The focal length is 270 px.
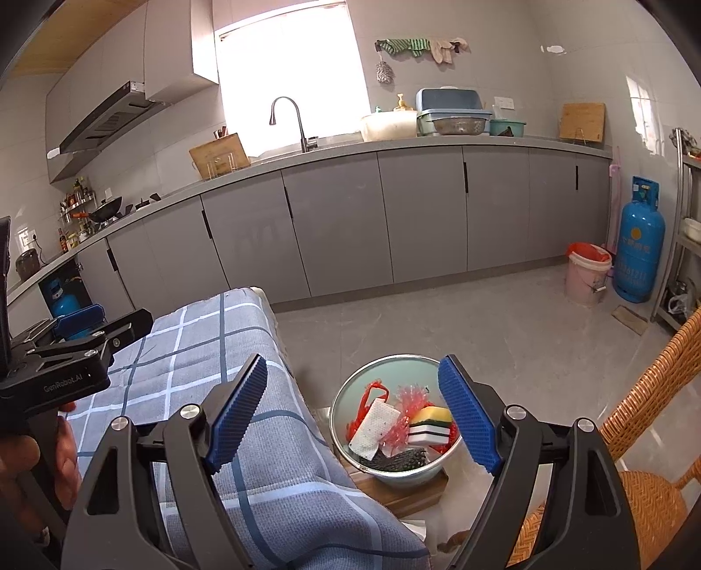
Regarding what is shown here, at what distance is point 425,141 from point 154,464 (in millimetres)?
1312

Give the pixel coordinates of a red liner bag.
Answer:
[590,253]

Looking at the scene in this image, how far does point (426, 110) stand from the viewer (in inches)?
44.91

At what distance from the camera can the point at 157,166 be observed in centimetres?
146.3

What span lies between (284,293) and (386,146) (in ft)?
2.850

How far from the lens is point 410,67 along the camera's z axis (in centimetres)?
127.5

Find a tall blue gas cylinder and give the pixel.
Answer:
[640,246]

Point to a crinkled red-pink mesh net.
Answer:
(410, 401)

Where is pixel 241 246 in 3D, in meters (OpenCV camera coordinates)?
(-0.536, -0.204, 1.235)

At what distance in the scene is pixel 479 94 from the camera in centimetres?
134.3

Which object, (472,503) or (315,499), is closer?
(315,499)

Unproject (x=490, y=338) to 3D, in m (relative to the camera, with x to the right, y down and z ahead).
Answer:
(0.575, 0.208, 1.004)

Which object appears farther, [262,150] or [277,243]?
[262,150]

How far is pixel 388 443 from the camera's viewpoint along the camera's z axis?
16.00 inches

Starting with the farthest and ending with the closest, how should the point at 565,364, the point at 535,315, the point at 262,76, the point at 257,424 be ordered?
the point at 262,76 > the point at 535,315 > the point at 565,364 > the point at 257,424

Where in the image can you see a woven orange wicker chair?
(649, 421)

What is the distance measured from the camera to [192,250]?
4.023ft

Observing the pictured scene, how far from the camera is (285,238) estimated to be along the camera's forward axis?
122.8cm

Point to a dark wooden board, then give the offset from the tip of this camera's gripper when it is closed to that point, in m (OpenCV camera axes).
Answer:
(408,496), offset (0.112, 0.379, 0.284)

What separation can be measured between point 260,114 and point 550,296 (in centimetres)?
200.0

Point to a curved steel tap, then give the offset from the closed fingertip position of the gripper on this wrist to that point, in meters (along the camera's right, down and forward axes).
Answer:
[303,137], offset (-0.276, -0.896, 1.236)

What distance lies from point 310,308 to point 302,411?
3.655ft

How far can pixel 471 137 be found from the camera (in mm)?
1010
